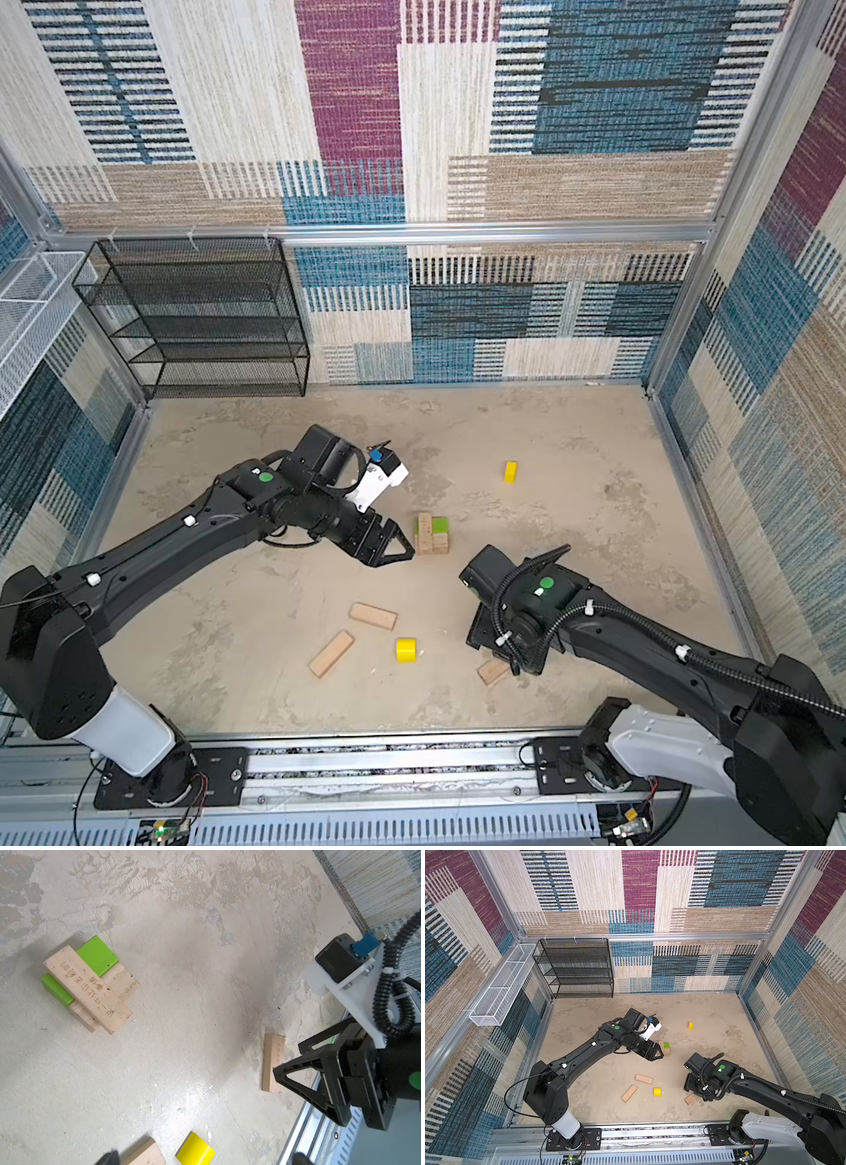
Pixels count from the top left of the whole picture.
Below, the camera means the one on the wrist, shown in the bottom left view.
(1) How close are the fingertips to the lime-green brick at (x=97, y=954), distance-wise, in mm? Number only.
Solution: 188
